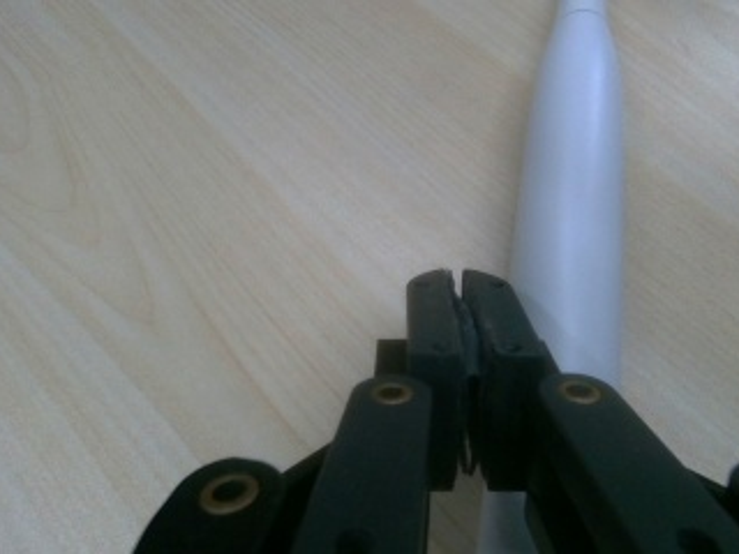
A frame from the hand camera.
[request] How far away does the rod @ (573, 197) sit from the point where this was shot?
[reply] Roughly 12.1 centimetres.
[request] If I'm looking through this camera, how far away is pixel (668, 109)?
[reply] I'd estimate 14.7 centimetres.
[request] What's the camera depth reading for pixel (375, 102)?
[reply] The camera is 15.8 centimetres from pixel (375, 102).
[request] What's the distance to pixel (633, 31) from the camera position?
[reply] That's 16.1 centimetres.
[request] At what distance from the camera does pixel (469, 407) appear?
[reply] I'd estimate 7.9 centimetres.
